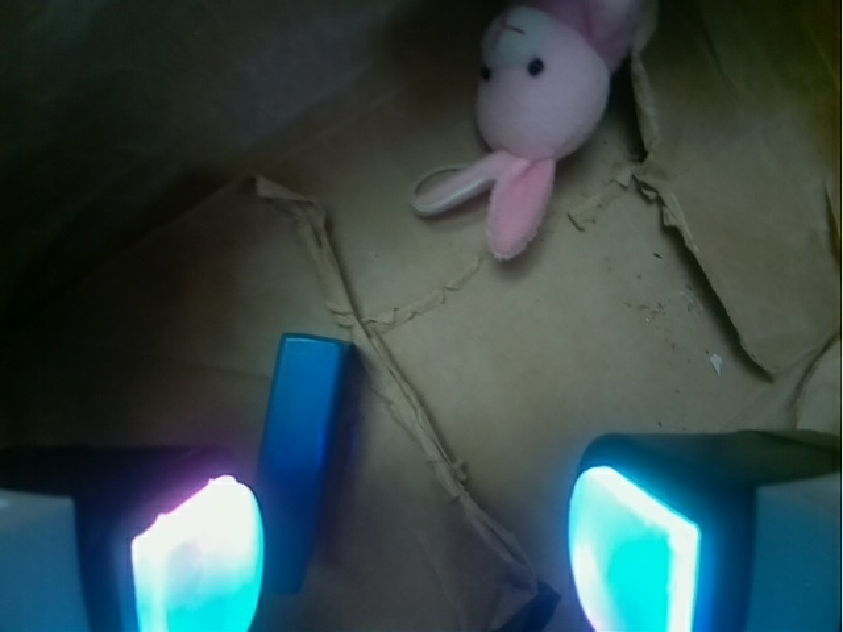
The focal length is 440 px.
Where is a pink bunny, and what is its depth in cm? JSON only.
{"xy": [555, 52], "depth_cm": 11.5}
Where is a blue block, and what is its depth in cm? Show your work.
Location: (308, 382)
Edges: (260, 458), (327, 470)
Span in pixels = sqrt((327 - 260)^2 + (470 - 458)^2) = 68 px
Physical span: about 1.8 cm
Depth = focal length * physical span / span in pixels = 440 * 1.8 / 68 = 11.6 cm
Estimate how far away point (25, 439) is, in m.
0.14
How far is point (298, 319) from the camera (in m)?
0.14
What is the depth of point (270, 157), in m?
0.15
